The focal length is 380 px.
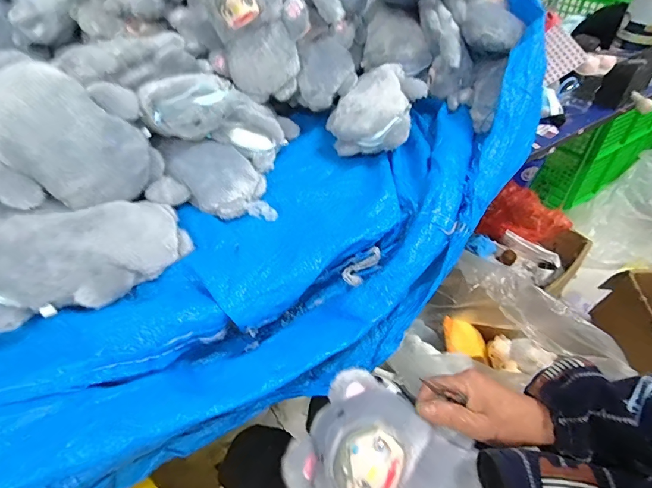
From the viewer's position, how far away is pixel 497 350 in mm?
804

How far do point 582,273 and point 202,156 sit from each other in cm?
107.6

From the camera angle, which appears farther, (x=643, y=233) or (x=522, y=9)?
(x=643, y=233)

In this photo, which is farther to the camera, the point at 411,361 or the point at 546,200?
the point at 546,200

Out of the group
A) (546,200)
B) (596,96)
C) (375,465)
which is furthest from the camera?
(546,200)

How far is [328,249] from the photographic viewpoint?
0.432m

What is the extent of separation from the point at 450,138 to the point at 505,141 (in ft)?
0.256

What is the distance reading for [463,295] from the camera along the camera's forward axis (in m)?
0.755

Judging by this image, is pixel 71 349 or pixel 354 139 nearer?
pixel 71 349

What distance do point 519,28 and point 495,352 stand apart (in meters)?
0.618

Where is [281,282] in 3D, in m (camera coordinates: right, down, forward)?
(-0.050, 0.042, 0.418)

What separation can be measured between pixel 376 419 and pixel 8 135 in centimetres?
48.7

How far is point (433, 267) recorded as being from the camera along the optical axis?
47.6cm

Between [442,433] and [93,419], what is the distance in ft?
1.016

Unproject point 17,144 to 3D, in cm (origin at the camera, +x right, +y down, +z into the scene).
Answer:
(-34.1, -11.1, 41.7)

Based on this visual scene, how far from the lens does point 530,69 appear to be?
526 mm

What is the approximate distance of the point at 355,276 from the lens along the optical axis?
18.71 inches

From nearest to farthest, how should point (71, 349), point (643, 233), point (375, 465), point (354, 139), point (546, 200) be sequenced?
point (375, 465) → point (71, 349) → point (354, 139) → point (643, 233) → point (546, 200)

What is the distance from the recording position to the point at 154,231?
1.430 feet

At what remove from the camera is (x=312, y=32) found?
1.977ft

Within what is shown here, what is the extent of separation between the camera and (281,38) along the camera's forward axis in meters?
0.573

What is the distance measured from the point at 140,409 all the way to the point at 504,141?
522 mm

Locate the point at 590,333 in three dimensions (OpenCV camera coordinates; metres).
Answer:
(0.426, 0.144, 0.602)
